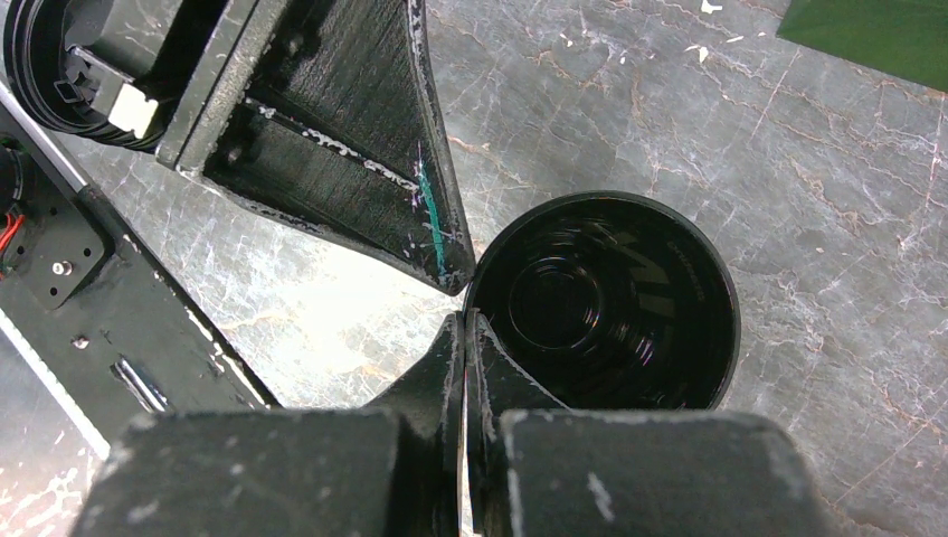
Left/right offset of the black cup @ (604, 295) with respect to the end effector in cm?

6.3 right

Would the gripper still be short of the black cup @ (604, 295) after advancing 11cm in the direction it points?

no

